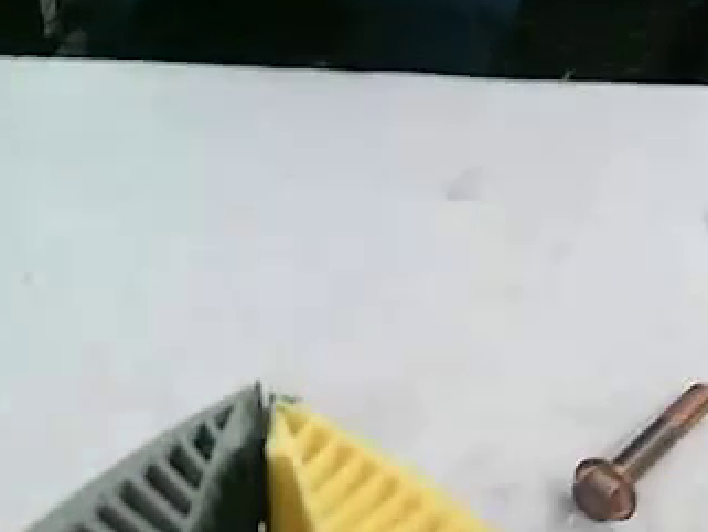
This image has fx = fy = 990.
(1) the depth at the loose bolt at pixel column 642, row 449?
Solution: Roughly 31.6 cm.
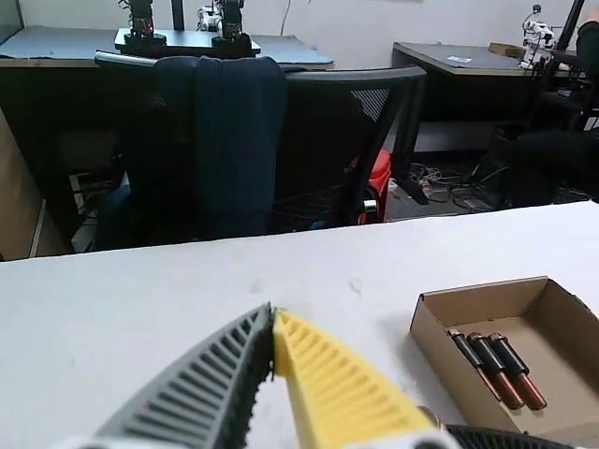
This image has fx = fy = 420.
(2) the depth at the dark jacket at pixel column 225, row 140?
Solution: Roughly 53.6 cm.
